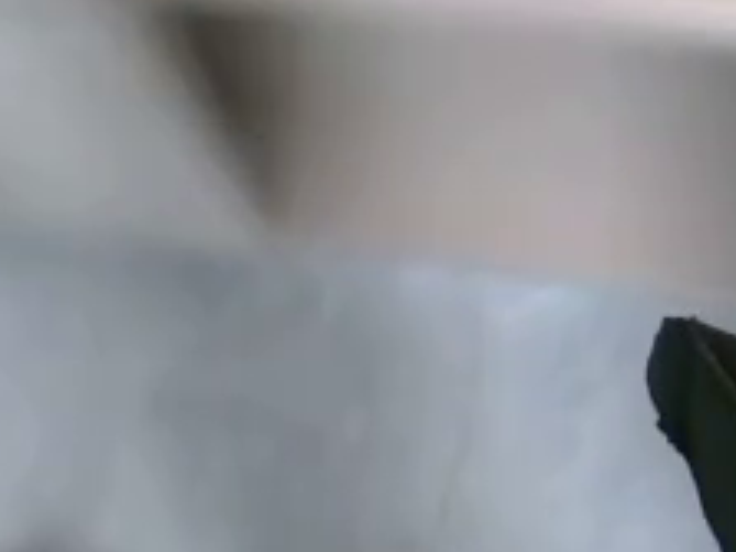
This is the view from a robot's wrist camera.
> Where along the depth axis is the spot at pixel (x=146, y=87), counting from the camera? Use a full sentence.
The spot at pixel (x=146, y=87) lies at roughly 18.6 in from the camera.
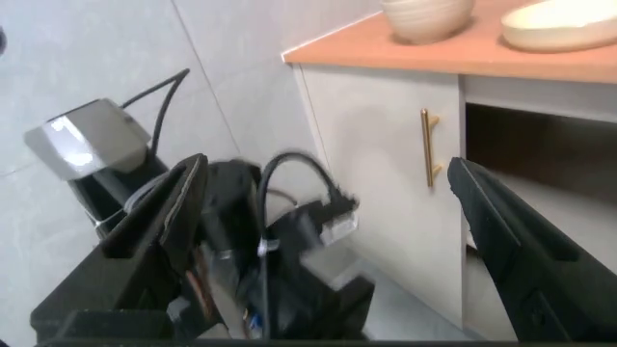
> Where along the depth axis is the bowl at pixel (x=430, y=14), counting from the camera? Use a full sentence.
The bowl at pixel (x=430, y=14) lies at roughly 18.4 in from the camera.
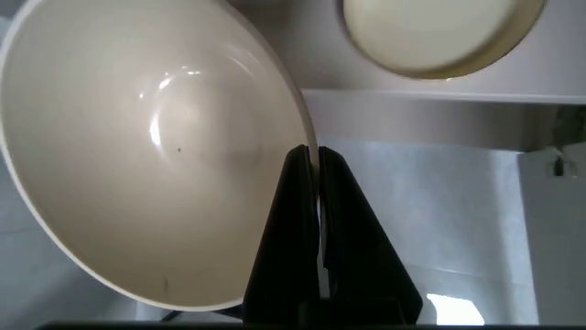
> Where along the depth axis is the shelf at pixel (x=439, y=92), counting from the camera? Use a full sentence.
The shelf at pixel (x=439, y=92) lies at roughly 10.1 in from the camera.
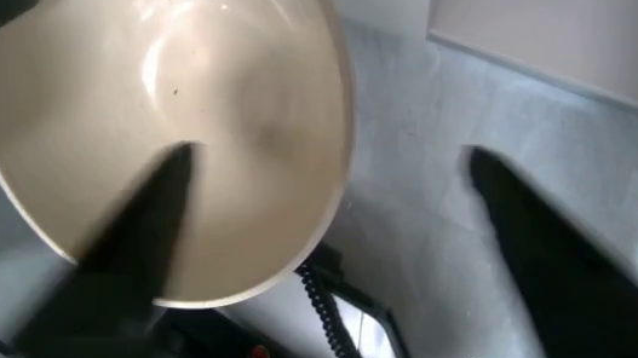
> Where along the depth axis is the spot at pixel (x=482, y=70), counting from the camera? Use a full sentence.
The spot at pixel (x=482, y=70) lies at roughly 26.9 in from the camera.
